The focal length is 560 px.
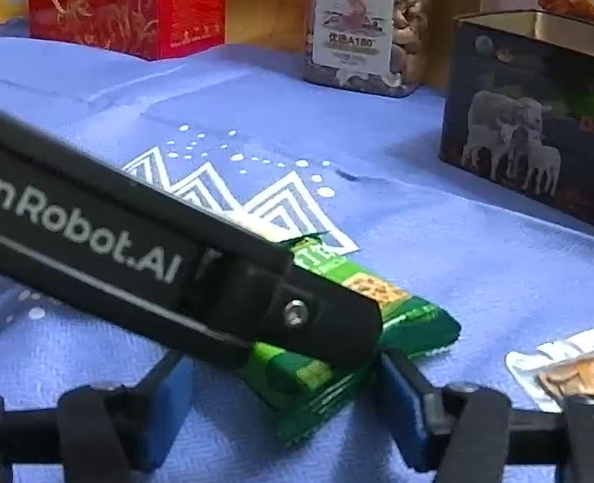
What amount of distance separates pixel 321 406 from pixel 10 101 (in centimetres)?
34.5

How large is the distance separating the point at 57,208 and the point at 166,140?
9.97 inches

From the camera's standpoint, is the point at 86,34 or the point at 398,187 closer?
the point at 398,187

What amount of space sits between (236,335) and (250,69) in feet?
1.34

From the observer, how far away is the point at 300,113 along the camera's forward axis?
0.37m

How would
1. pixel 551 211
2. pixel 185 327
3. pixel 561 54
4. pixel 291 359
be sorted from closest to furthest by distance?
1. pixel 185 327
2. pixel 291 359
3. pixel 561 54
4. pixel 551 211

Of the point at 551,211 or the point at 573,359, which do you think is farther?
the point at 551,211

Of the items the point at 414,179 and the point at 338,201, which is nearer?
the point at 338,201

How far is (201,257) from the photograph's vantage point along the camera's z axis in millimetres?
76

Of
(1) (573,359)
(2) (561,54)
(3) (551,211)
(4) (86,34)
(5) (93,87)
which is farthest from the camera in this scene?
(4) (86,34)

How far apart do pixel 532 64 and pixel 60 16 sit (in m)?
0.47

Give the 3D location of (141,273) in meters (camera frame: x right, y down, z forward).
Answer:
(-0.020, 0.004, 0.072)

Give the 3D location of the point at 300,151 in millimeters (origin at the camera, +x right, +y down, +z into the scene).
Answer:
(2, -48, 299)

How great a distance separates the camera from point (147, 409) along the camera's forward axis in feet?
0.32

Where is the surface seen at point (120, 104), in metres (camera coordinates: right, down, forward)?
(-0.115, -0.090, 0.350)

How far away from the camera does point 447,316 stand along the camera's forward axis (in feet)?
0.51

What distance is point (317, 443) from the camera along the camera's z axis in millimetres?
146

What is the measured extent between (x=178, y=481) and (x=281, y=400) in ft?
0.11

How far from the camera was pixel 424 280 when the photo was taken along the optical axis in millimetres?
209

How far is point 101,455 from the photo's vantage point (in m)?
0.07

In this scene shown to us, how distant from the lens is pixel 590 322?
187mm

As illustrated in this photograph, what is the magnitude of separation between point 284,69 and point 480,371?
0.36 m

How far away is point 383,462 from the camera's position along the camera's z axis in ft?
0.46
